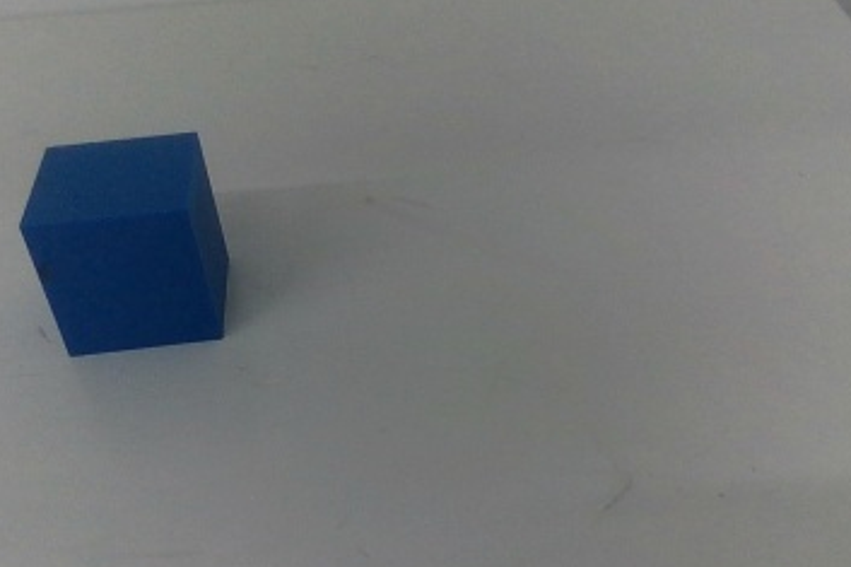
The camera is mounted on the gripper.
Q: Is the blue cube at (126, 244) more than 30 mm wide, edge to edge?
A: Yes
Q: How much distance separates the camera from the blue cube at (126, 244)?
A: It's about 34.1 cm away.
